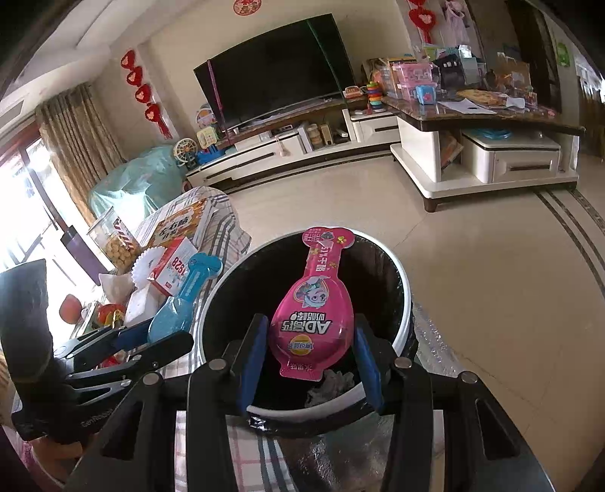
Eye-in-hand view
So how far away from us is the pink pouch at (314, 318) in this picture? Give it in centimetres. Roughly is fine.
11 centimetres
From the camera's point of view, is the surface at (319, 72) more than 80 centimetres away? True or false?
True
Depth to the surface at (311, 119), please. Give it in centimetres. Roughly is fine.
158 centimetres
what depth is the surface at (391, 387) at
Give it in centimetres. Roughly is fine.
7 centimetres
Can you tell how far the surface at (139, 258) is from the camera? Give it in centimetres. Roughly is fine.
31 centimetres
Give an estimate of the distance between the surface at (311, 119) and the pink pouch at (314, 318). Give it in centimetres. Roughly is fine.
184 centimetres
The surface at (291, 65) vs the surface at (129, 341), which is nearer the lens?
The surface at (129, 341)
